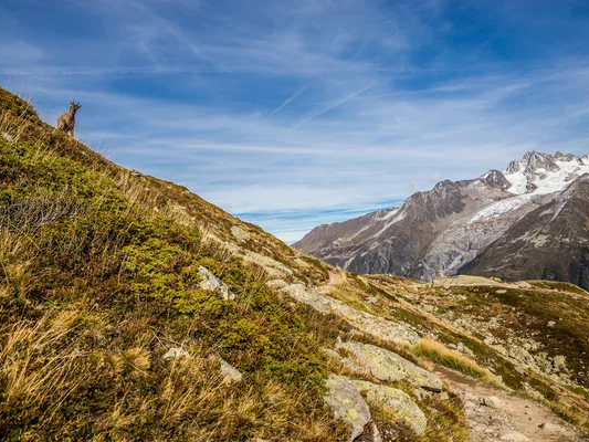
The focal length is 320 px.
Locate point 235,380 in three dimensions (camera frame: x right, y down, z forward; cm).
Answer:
(-98, 265, 525)

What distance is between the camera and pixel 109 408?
361 cm

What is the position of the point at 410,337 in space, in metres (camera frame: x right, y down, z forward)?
(8.17, 8.26, 22.61)

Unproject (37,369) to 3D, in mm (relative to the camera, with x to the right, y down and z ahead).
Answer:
(-2806, 1619, 3409)

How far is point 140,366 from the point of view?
4.31 m

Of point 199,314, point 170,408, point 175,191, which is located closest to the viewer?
point 170,408

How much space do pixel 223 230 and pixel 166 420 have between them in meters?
32.4

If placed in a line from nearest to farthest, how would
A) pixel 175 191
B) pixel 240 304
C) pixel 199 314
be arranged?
pixel 199 314 → pixel 240 304 → pixel 175 191

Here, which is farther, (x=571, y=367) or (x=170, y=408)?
(x=571, y=367)

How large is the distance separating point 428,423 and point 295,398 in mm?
4682

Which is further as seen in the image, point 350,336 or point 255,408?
point 350,336

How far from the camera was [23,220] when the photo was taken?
6.17 m

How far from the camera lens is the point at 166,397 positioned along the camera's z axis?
399cm

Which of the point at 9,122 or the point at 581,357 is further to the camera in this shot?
the point at 581,357

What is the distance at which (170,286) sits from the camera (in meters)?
6.55

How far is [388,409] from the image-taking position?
7250mm

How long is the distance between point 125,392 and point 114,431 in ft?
1.60

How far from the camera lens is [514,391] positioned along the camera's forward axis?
57.7ft

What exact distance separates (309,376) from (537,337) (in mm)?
60726

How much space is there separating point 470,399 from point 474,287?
72.1 metres

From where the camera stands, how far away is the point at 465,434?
9.33 m

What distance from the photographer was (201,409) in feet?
13.8

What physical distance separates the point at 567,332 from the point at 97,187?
6712 cm
